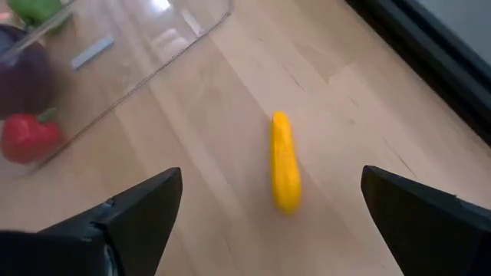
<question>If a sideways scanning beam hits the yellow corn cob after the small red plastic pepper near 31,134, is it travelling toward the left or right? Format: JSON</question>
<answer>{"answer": "right"}</answer>
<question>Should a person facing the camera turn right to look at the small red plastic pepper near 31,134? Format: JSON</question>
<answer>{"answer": "yes"}</answer>
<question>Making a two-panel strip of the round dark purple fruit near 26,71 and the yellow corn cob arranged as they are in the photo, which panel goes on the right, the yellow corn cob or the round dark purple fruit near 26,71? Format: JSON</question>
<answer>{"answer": "the yellow corn cob"}</answer>
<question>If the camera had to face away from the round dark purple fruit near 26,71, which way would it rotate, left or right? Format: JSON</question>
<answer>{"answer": "right"}</answer>
